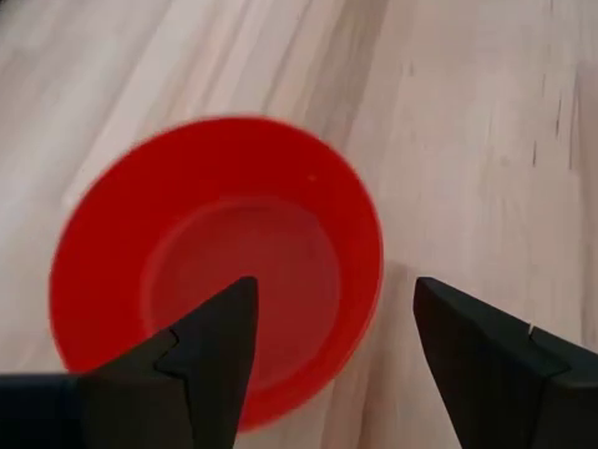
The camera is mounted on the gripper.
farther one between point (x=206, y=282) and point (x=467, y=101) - Point (x=467, y=101)
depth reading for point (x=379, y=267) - 137 mm
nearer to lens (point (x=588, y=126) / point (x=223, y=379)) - Point (x=223, y=379)
